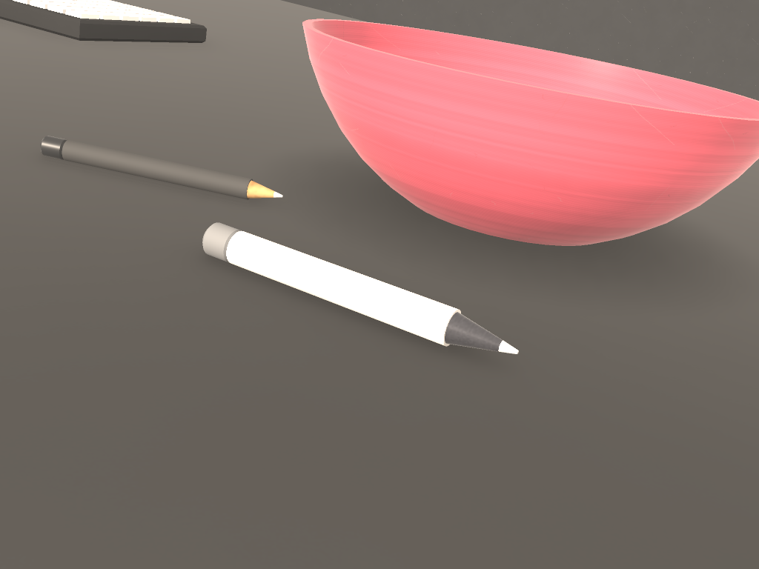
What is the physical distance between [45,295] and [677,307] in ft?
0.61

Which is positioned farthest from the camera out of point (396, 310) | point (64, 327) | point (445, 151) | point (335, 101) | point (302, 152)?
point (302, 152)

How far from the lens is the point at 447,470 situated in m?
0.15

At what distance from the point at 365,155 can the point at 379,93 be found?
4.3 centimetres

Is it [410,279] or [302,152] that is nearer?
[410,279]

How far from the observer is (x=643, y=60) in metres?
2.71

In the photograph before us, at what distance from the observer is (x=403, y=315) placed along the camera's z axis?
0.20 meters

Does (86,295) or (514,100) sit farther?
(514,100)

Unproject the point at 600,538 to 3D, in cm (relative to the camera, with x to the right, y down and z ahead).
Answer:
(3.8, 4.3, 14.1)

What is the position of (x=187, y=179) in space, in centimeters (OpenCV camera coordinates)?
(-6.7, -3.7, 29.0)

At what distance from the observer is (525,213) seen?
273 mm

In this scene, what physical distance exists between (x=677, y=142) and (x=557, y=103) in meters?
0.04

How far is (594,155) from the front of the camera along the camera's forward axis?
0.807 ft

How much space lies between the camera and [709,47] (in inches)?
103.35

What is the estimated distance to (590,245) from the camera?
0.31 m

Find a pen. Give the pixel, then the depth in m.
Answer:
(350, 289), 0.210 m

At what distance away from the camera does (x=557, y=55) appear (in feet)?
1.31
